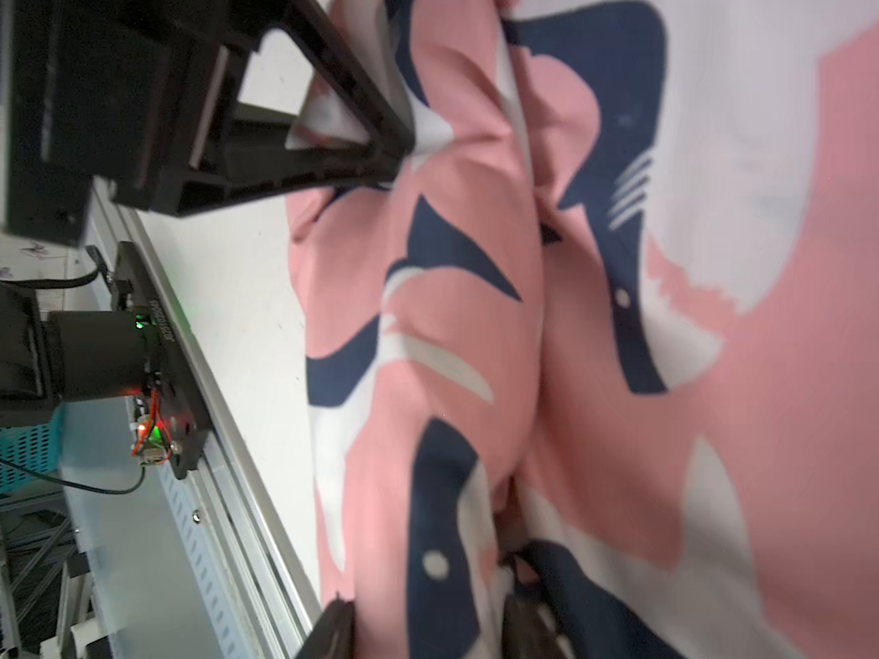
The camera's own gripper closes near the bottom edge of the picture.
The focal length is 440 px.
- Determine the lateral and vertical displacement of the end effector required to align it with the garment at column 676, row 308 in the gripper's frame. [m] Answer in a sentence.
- Go 0.058 m right and 0.056 m up.
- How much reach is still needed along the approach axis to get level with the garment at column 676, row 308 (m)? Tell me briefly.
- 0.034 m along the approach axis.
